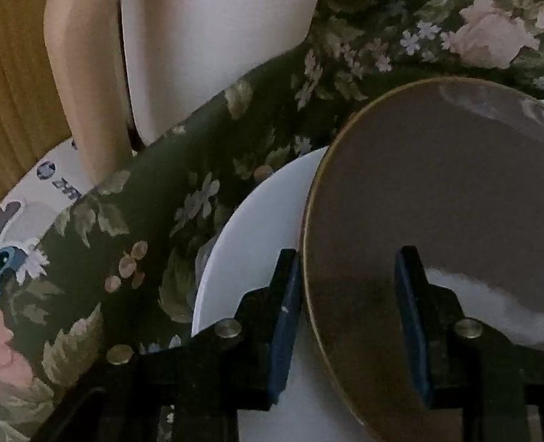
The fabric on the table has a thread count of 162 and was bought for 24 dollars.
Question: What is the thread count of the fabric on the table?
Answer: The fabric has a thread count of 162.

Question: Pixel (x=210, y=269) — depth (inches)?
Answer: 4.6 inches

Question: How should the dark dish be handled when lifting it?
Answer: Grip it firmly but gently by the rim and keep it steady so it doesn't slip or chip.

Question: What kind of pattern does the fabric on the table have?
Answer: Flowers and leaves

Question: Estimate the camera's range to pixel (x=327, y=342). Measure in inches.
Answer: 4.2 inches

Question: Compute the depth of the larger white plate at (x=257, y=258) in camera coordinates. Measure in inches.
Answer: 4.9 inches

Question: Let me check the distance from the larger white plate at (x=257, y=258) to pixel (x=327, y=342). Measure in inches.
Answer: 1.4 inches

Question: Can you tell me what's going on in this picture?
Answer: Black gripper fingers are at the edge of a dark, brown-rimmed dish that overlaps a white plate on a dark green floral cloth.

